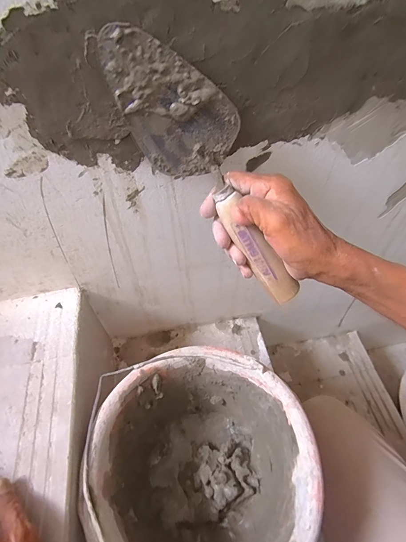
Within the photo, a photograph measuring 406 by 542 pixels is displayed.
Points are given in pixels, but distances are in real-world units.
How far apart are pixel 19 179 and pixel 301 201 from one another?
0.27 metres

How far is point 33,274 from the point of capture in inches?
16.27

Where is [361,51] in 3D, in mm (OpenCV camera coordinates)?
(138, -190, 270)

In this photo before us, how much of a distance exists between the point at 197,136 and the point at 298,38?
0.11m

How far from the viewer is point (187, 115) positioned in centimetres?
26.8

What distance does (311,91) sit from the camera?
29.1 cm

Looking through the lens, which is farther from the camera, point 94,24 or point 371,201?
point 371,201

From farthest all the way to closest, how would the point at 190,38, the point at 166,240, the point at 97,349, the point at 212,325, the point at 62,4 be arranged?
1. the point at 212,325
2. the point at 97,349
3. the point at 166,240
4. the point at 190,38
5. the point at 62,4

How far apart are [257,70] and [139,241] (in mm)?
231

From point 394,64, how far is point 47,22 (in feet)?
0.95

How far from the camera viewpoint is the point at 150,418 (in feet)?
1.39

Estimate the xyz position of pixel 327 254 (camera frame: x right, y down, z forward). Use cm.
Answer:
(10.7, -1.4, 26.8)

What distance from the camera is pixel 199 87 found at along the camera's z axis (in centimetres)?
25.4

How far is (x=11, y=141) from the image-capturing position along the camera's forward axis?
27.7cm

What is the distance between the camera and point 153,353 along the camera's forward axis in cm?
57.2

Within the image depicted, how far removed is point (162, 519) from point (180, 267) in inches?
13.24

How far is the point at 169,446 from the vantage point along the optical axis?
459mm

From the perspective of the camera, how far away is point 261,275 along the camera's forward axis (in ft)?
1.02

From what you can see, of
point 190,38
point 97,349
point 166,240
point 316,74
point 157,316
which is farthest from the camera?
point 157,316

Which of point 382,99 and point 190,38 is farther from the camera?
point 382,99

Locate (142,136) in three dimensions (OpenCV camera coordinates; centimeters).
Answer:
(-5.5, -12.2, 28.2)

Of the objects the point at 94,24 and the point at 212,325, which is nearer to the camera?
the point at 94,24

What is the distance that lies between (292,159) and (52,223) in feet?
0.92
